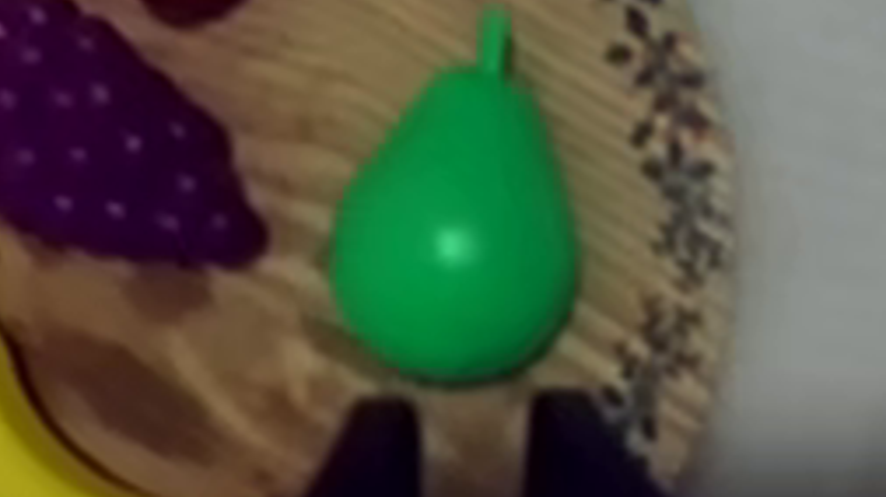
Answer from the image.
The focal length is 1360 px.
Looking at the pear seen at (x=450, y=260), how wide is it? Tell me briefly.
The pear seen at (x=450, y=260) has a width of 0.063 m.
Figure out whether the pear seen at (x=450, y=260) or the wooden board seen at (x=197, y=369) is nearer the camera. Use a full sentence.
Comparing the wooden board seen at (x=197, y=369) with the pear seen at (x=450, y=260), the nearer to the camera is the pear.
